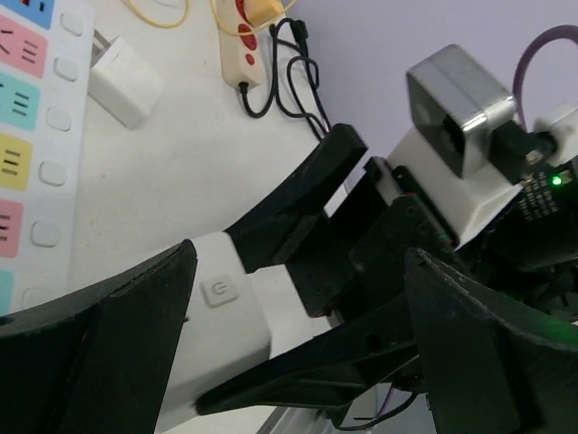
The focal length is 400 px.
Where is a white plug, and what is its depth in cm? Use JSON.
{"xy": [127, 88], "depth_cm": 32.9}
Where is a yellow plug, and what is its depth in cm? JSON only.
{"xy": [263, 5], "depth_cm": 51.5}
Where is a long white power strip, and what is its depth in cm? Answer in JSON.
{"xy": [44, 27], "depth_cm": 27.9}
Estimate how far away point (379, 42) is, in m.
0.733
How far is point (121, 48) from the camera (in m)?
0.332
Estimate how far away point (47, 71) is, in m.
0.273
